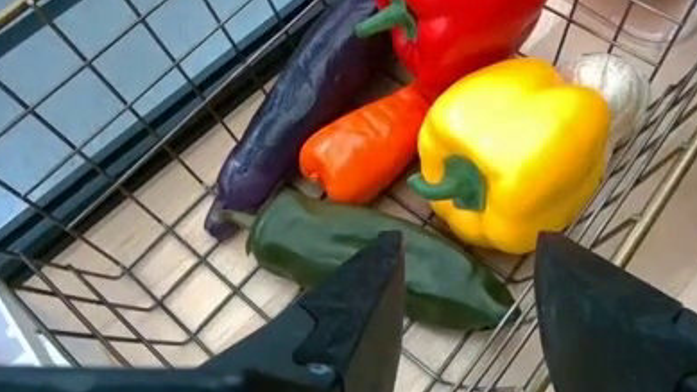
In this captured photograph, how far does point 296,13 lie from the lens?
13.49 inches

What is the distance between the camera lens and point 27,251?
0.31 meters

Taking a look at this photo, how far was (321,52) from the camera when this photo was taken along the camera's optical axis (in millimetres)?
290

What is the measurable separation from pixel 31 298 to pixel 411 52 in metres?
0.22

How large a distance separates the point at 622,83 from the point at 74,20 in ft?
4.54

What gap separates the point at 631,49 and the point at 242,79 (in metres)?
0.23

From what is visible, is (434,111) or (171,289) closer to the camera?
(434,111)

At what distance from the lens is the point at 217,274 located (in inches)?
11.70

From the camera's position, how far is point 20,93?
1309 mm

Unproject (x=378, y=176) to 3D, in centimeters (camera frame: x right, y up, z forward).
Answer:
(1.5, 0.9, 27.2)

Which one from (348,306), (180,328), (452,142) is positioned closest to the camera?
(348,306)

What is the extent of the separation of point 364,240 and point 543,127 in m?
0.09

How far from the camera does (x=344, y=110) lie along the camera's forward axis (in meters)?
0.30

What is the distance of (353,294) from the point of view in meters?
0.08

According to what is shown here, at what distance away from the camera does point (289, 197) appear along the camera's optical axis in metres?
0.27

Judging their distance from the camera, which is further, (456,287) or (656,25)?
(656,25)

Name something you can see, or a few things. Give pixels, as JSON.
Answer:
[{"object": "dark green veg", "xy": [353, 249]}, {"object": "wire basket", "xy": [49, 108]}]

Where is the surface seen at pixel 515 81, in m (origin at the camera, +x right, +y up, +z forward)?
(0.070, 0.048, 0.235)
